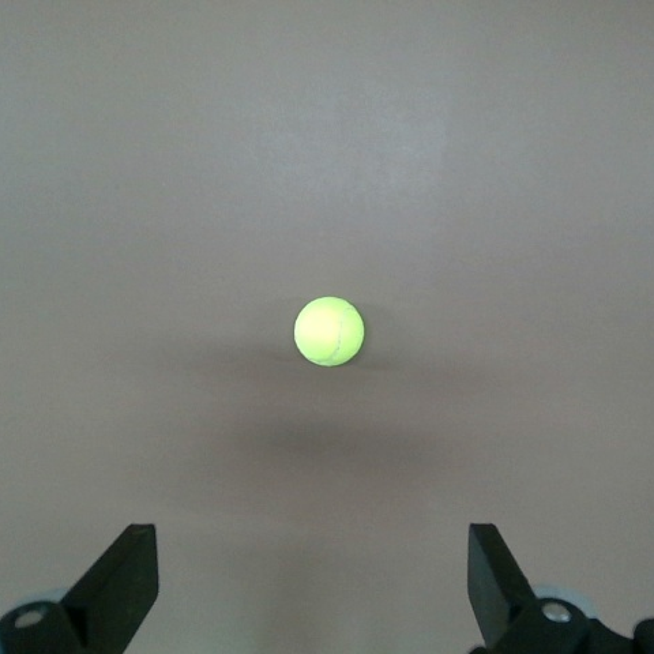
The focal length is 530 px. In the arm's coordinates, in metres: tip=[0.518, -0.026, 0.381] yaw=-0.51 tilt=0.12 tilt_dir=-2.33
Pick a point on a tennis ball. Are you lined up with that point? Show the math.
Tennis ball: pixel (330, 327)
Spot straight below the gripper: (347, 327)
Gap right in the picture ≈ -0.015 m
Gap up in the picture ≈ 0.001 m
Picture right, in the arm's axes = (cos(yaw), sin(yaw)) = (cos(-0.51), sin(-0.51)) = (0.873, -0.488)
Picture up, in the arm's axes = (-sin(yaw), cos(yaw)) = (0.488, 0.873)
Move = gap right × picture right + gap up × picture up = -0.015 × (0.873, -0.488) + 0.001 × (0.488, 0.873) = (-0.013, 0.008) m
New position = tip + move = (0.518, -0.026) + (-0.013, 0.008) = (0.505, -0.018) m
Distance to move = √((-0.013)² + 0.008²) = 0.015 m
Lined up (within 0.02 m)? 0.015 < 0.02, so yes
